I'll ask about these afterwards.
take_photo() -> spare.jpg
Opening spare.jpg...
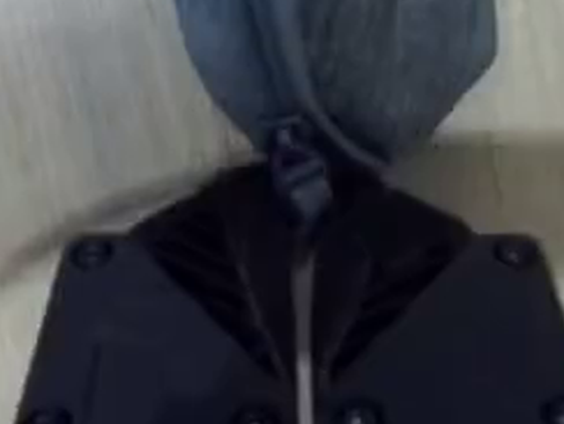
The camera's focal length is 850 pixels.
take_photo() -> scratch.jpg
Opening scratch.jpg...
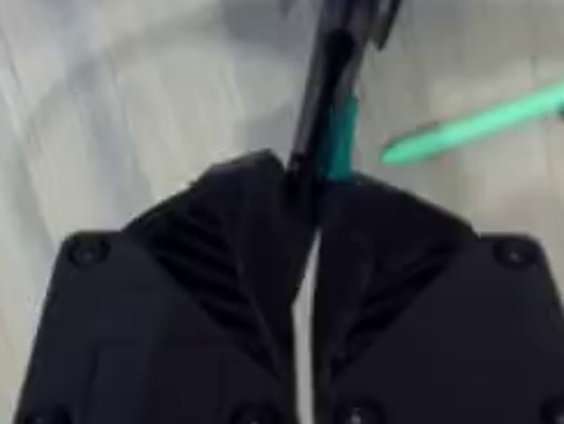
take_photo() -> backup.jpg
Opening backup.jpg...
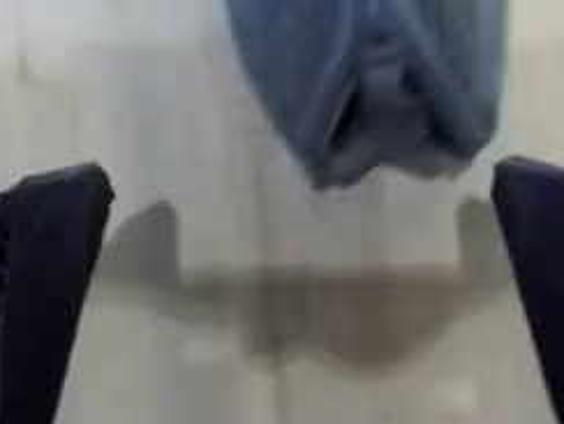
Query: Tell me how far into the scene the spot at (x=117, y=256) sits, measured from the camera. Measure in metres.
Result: Roughly 0.291m from the viewpoint.
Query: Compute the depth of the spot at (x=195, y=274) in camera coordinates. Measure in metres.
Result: It's about 0.290m away.
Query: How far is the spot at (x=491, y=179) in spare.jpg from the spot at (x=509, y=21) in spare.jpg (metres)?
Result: Best guess: 0.044m.
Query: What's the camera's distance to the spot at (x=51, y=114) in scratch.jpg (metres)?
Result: Roughly 0.386m.
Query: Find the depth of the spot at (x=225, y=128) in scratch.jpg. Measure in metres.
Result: That's 0.387m.
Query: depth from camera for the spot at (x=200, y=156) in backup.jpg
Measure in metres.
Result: Looks like 0.289m.
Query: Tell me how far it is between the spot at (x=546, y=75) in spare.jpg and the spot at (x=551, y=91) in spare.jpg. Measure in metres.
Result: My estimate is 0.005m.
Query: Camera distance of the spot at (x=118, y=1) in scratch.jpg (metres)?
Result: It's about 0.369m away.
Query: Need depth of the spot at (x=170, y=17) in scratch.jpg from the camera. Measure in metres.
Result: 0.371m, roughly.
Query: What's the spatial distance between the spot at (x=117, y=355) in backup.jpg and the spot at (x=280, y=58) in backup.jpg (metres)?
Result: It's about 0.120m.
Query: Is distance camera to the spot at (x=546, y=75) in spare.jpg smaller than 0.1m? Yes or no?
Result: No
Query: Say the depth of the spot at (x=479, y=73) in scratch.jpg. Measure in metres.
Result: The camera is 0.376m from the spot at (x=479, y=73) in scratch.jpg.
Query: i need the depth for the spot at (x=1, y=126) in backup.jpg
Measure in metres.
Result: That's 0.291m.
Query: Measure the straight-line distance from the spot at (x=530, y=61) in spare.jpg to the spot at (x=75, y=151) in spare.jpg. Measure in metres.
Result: approx 0.133m
